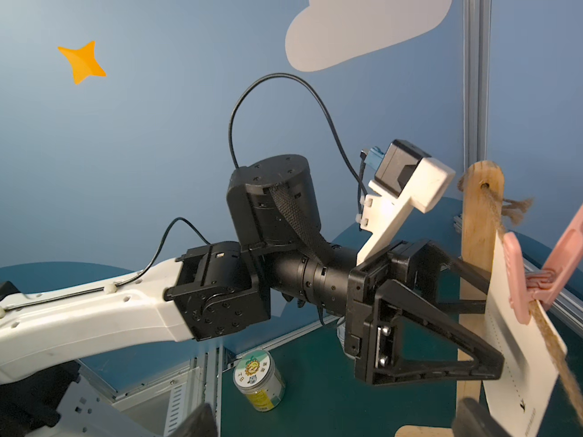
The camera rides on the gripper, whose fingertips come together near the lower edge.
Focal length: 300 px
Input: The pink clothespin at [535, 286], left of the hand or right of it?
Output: Right.
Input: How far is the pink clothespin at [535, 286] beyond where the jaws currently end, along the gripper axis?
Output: 0.069 metres.
